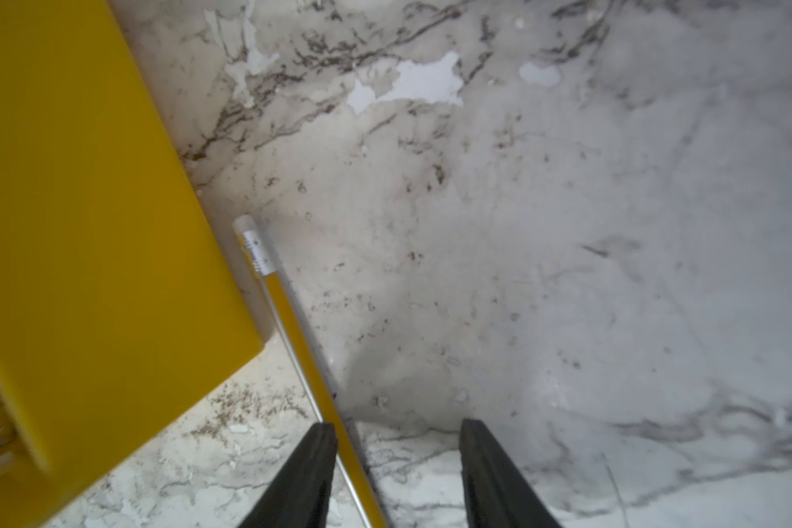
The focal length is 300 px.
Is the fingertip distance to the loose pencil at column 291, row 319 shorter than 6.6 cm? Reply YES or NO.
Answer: YES
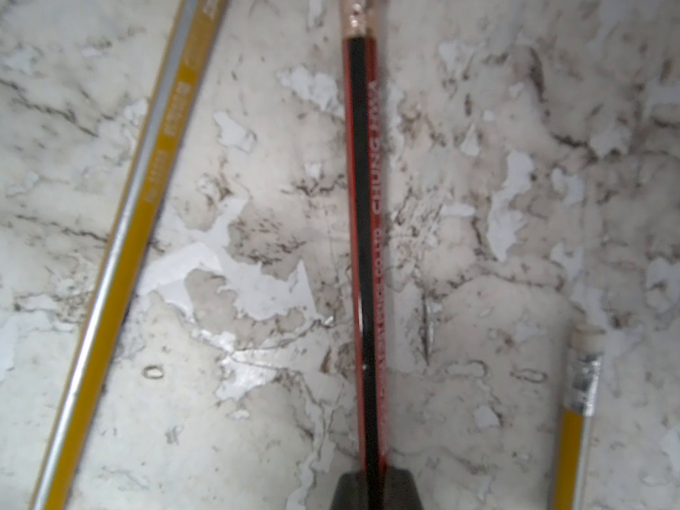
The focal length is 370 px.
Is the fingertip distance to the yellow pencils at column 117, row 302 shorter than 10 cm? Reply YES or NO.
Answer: YES
